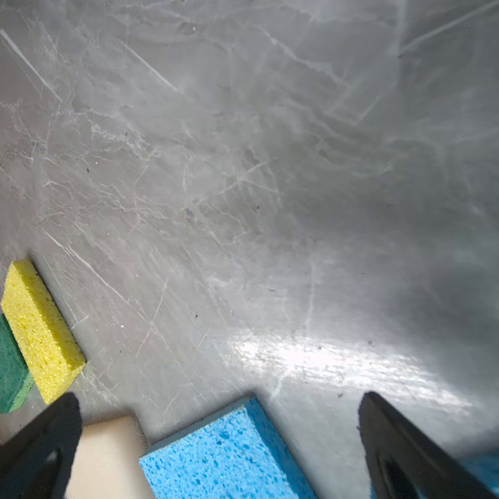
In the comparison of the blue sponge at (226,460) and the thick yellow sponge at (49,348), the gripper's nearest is the blue sponge.
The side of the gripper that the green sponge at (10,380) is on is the left.
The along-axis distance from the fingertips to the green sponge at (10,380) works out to sixteen centimetres.
